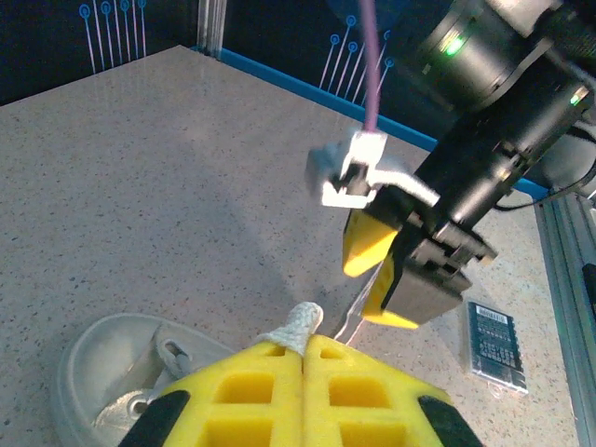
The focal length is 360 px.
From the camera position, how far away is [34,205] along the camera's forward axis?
0.348 meters

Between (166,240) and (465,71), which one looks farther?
(166,240)

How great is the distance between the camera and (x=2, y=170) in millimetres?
369

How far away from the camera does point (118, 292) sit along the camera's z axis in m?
0.305

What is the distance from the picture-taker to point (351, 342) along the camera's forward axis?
1.070 ft

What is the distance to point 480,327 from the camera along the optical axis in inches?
14.24

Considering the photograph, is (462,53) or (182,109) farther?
(182,109)

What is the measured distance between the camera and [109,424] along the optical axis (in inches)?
7.84

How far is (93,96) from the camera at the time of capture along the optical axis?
505 mm

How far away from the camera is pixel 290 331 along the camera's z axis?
8.6 cm

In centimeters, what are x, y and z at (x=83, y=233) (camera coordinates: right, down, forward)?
(-20.2, 1.0, 33.9)

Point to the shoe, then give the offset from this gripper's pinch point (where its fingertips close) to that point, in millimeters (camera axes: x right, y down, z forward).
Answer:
(113, 377), offset (-110, 57, 118)

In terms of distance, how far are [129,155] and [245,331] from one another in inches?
10.44

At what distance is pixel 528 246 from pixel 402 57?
1.379 ft

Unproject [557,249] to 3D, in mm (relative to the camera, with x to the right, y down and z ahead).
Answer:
(374, 38, 517)

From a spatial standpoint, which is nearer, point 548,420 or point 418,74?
point 418,74

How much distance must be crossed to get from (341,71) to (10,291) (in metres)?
0.626

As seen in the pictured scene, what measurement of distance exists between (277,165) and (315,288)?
0.660 feet

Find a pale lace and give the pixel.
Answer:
[300, 324]
